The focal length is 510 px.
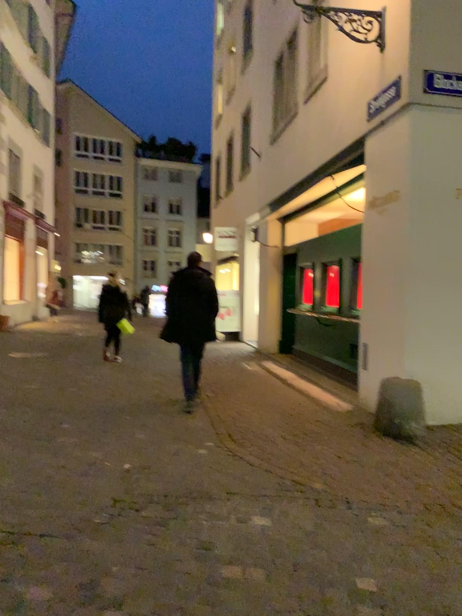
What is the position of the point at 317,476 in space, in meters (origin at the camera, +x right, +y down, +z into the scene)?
(0.60, 1.20, 3.51)

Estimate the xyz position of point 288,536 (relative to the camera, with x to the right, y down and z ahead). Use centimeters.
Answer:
(30, 122, 265)

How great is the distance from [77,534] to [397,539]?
1.65 meters

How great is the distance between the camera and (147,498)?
3049mm

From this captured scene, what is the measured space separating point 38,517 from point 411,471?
251 centimetres

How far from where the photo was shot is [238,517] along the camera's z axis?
9.34 feet

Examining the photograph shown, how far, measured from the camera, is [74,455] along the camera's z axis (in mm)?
3740

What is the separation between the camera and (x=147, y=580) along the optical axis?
2.22m

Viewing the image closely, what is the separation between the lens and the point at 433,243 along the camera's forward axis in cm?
476

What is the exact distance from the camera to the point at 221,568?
2332 mm

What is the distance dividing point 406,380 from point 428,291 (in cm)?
86

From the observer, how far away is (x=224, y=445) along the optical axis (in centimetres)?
416

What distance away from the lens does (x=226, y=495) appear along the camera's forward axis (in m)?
3.14

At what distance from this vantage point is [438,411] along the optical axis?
4.71 meters

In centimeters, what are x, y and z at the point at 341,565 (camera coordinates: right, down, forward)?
(52, 124, 240)
